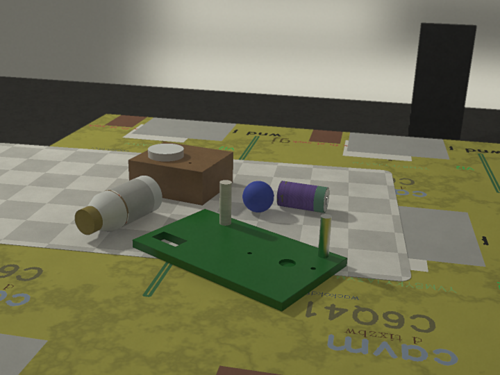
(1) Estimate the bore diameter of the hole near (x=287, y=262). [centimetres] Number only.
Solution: 1.8
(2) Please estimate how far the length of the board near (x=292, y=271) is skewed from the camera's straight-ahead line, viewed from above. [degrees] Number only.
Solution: 52
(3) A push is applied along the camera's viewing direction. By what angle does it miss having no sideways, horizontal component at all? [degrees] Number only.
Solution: 69
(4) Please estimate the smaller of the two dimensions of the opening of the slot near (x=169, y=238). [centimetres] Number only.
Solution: 1.9
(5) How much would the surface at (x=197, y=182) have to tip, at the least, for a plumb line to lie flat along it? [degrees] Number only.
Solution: 0
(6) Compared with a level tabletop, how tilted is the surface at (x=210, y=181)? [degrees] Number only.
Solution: 90
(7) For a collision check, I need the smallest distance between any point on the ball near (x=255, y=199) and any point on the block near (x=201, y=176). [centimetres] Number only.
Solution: 5.2
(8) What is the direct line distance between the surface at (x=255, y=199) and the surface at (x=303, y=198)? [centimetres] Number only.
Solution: 6.3
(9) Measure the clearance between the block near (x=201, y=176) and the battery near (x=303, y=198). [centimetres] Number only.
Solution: 8.8
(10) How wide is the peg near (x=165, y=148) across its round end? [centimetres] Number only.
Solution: 4.8
